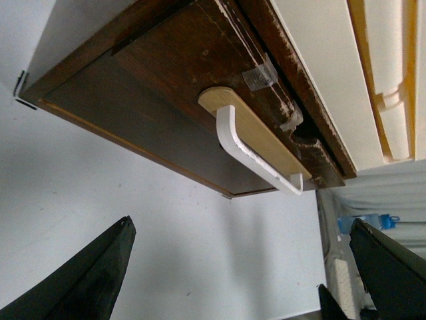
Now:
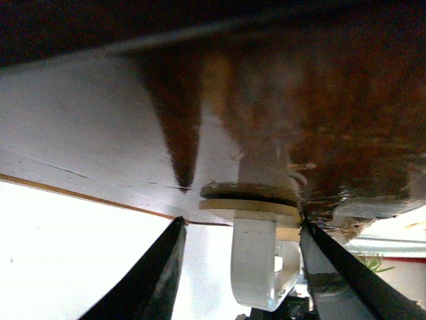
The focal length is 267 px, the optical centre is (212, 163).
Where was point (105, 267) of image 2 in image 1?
[169, 203]
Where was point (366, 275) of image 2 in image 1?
on the gripper
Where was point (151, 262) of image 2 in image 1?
on the gripper
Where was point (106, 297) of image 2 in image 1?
on the gripper
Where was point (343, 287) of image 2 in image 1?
on the gripper
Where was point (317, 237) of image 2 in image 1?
on the gripper
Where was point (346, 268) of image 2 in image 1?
on the gripper
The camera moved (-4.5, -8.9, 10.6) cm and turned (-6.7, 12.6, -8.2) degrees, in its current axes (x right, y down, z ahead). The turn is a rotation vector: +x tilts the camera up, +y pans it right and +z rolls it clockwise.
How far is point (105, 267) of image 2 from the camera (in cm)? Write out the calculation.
Match in image 1: (169, 203)
Lens distortion: small
With the camera's turn undone = (169, 203) rotated by (6.7, -12.6, 8.2) degrees = (103, 162)
Shift in y = 162 - 267 = -105 px
Pixels from centre = 162 - 163 = -1 px
Depth = (focal length * move down - pixels from centre * move ahead) / shift = (267 * (-8.9) - (-1) * 10.6) / (-105) = (-2376.3 - (-10.6)) / (-105) = -2365.7 / (-105) = 22.5 cm
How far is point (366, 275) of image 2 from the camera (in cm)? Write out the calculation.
Match in image 1: it moves with the camera, so can't triangulate
Depth by eye: about 7.1 cm
